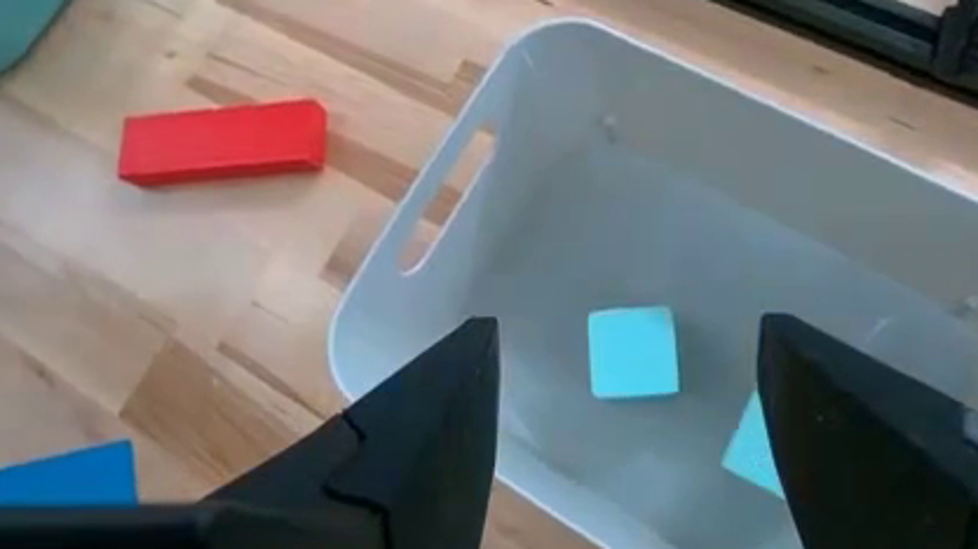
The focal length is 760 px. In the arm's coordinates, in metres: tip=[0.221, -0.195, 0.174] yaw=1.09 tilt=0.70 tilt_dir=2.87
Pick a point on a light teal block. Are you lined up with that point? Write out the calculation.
Light teal block: at (746, 458)
Going straight down, the gripper lands at: (681, 423)
Error right in the image ≈ 0.023 m
Error up in the image ≈ -0.012 m
Image right, in the arm's axes = (cos(yaw), sin(yaw)) = (cos(1.09), sin(1.09)) = (0.462, 0.887)
Image up, in the arm's axes = (-sin(yaw), cos(yaw)) = (-0.887, 0.462)
Move = error right × image right + error up × image up = 0.023 × (0.462, 0.887) + (-0.012) × (-0.887, 0.462) = (0.021, 0.015) m
Goal = tip + move = (0.221, -0.195) + (0.021, 0.015) = (0.242, -0.180) m
Distance to move = √(0.021² + 0.015²) = 0.026 m
Lined up (within 0.02 m)? 0.026 ≥ 0.02, so no
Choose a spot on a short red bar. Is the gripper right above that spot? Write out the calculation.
Short red bar: at (247, 141)
Going straight down, the gripper lands at: (681, 423)
Error right in the image ≈ -0.180 m
Error up in the image ≈ 0.117 m
Image right, in the arm's axes = (cos(yaw), sin(yaw)) = (cos(1.09), sin(1.09)) = (0.462, 0.887)
Image up, in the arm's axes = (-sin(yaw), cos(yaw)) = (-0.887, 0.462)
Move = error right × image right + error up × image up = -0.180 × (0.462, 0.887) + 0.117 × (-0.887, 0.462) = (-0.187, -0.106) m
Goal = tip + move = (0.221, -0.195) + (-0.187, -0.106) = (0.034, -0.301) m
Distance to move = √((-0.187)² + (-0.106)²) = 0.215 m
Lined up (within 0.02 m)? 0.215 ≥ 0.02, so no
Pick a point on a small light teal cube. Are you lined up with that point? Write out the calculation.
Small light teal cube: at (632, 331)
Going straight down, the gripper lands at: (681, 423)
Error right in the image ≈ -0.015 m
Error up in the image ≈ 0.029 m
Image right, in the arm's axes = (cos(yaw), sin(yaw)) = (cos(1.09), sin(1.09)) = (0.462, 0.887)
Image up, in the arm's axes = (-sin(yaw), cos(yaw)) = (-0.887, 0.462)
Move = error right × image right + error up × image up = -0.015 × (0.462, 0.887) + 0.029 × (-0.887, 0.462) = (-0.033, 0.000) m
Goal = tip + move = (0.221, -0.195) + (-0.033, 0.000) = (0.188, -0.195) m
Distance to move = √((-0.033)² + 0.000²) = 0.033 m
Lined up (within 0.02 m)? 0.033 ≥ 0.02, so no
